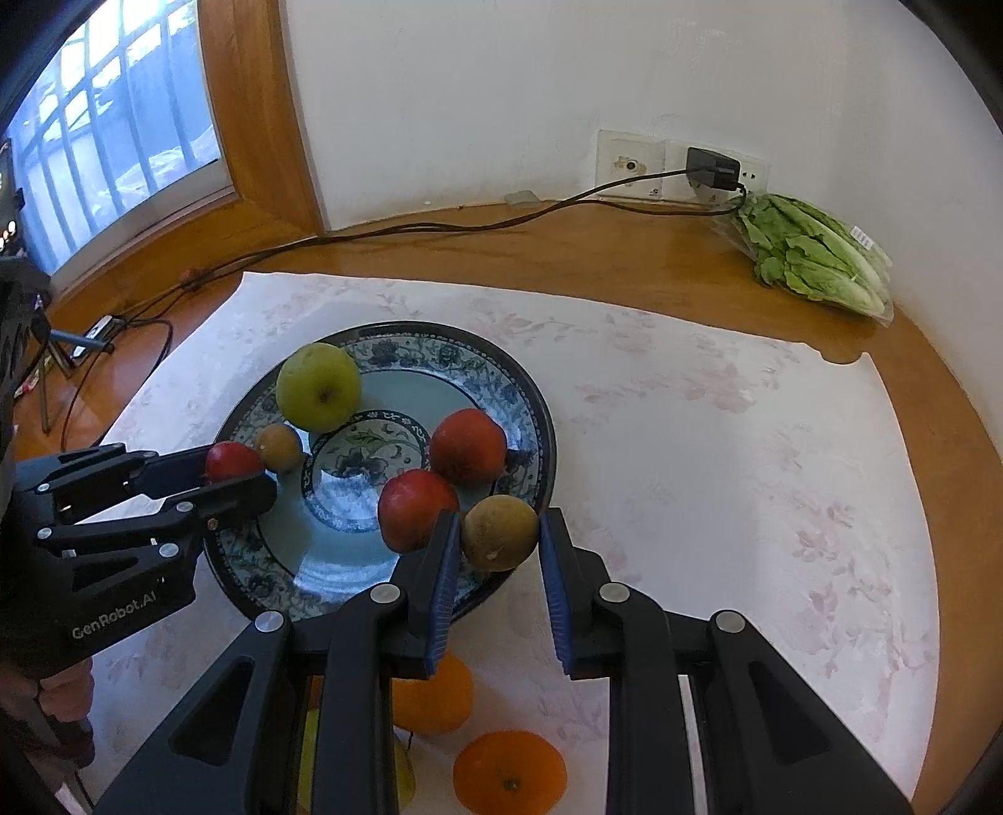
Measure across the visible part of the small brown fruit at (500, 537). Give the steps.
Physical span ≈ 2.4 cm
Edges: (500, 494), (500, 571)
Span in pixels = 571 - 494 = 77 px
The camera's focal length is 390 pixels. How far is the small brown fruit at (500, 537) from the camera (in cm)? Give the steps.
Depth = focal length * physical span / span in pixels = 390 * 2.4 / 77 = 12.2 cm
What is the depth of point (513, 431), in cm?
17.6
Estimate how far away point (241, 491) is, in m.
0.129
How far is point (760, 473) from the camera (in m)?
0.163
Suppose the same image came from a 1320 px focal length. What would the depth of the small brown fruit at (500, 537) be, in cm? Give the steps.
Depth = focal length * physical span / span in pixels = 1320 * 2.4 / 77 = 41.1 cm
